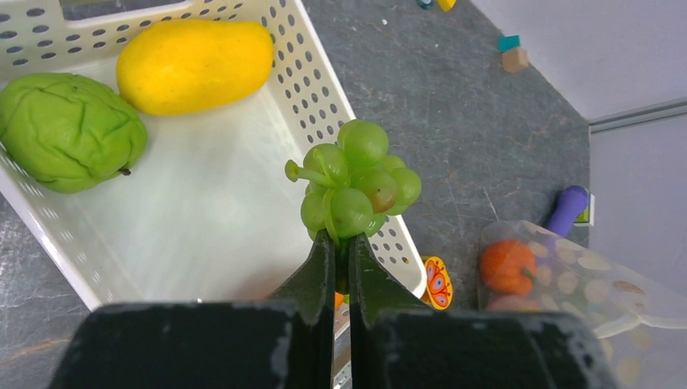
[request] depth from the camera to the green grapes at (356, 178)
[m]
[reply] 0.141 metres.
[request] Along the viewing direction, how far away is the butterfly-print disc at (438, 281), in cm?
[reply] 39.8 centimetres.
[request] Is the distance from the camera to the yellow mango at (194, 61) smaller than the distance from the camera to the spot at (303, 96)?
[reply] Yes.
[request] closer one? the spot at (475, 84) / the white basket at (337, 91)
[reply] The white basket at (337, 91).
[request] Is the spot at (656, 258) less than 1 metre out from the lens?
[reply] Yes.
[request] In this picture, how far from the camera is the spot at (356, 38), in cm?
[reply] 40.1 centimetres.
